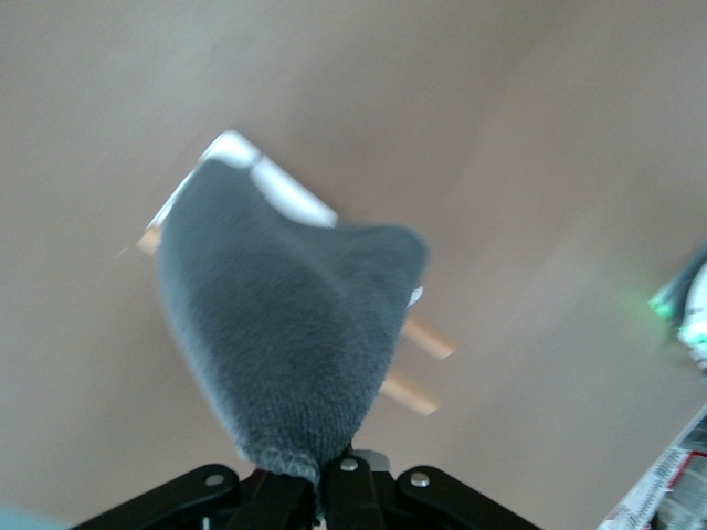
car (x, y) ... not found
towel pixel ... (293, 331)
